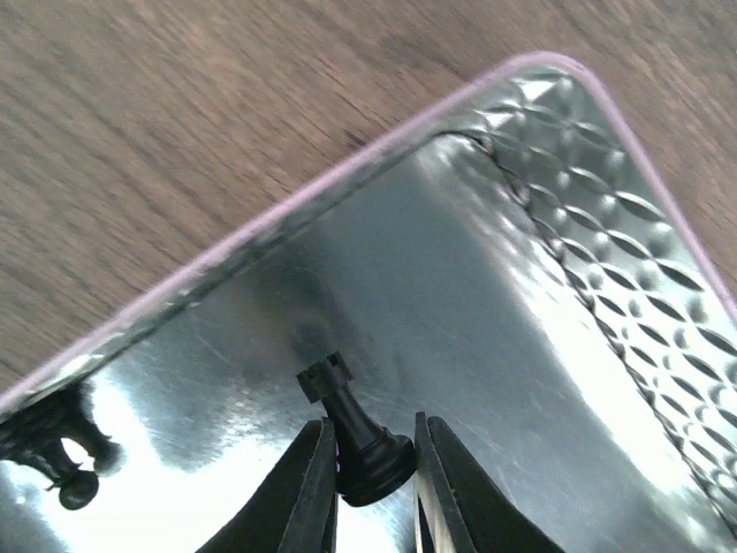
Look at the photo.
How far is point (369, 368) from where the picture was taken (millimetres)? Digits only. 122
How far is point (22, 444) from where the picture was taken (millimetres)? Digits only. 92
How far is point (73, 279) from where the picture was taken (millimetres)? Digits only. 110
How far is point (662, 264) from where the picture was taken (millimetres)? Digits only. 95
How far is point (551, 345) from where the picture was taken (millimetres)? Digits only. 132
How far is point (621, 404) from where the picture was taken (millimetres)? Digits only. 136
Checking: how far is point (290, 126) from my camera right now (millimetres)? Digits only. 120
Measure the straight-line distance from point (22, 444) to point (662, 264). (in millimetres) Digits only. 139
